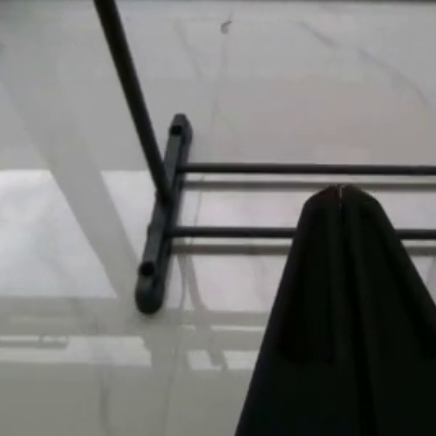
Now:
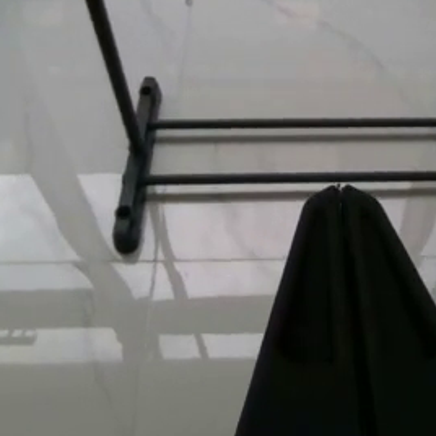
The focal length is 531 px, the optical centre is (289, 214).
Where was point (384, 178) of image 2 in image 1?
[433, 235]
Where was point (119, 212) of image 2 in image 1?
[142, 269]
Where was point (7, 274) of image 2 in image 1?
[24, 332]
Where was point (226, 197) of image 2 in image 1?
[257, 252]
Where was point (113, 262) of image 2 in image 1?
[134, 323]
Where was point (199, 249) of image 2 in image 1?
[227, 304]
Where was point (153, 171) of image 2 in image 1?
[181, 221]
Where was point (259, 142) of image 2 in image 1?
[294, 188]
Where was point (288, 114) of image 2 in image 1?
[326, 157]
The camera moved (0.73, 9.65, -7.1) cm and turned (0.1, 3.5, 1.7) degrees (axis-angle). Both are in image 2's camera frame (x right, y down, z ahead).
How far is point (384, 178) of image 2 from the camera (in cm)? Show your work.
Same point in image 1: (433, 235)
Lens distortion: small
With the camera's turn undone = (433, 235) rotated by (-0.1, -3.5, -1.7) degrees = (399, 232)
Parallax in y = 232 − 178 = 54 px
Pixels from centre = 232 − 214 = 18 px
Depth = (focal length × move down − pixels from centre × move ahead) ÷ parallax = (531 × 9.65 − 18 × (-7.1)) ÷ 54 = (5124.15 − (-127.8)) ÷ 54 = 5251.95 ÷ 54 = 97.3 cm
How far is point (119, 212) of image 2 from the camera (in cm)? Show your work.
Same point in image 1: (142, 269)
Lens distortion: small
With the camera's turn undone = (142, 269) rotated by (-0.1, -3.5, -1.7) degrees = (108, 276)
Parallax in y = 276 − 212 = 64 px
Pixels from centre = 276 − 214 = 62 px
Depth = (focal length × move down − pixels from centre × move ahead) ÷ parallax = (531 × 9.65 − 62 × (-7.1)) ÷ 64 = (5124.15 − (-440.2)) ÷ 64 = 5564.35 ÷ 64 = 86.9 cm
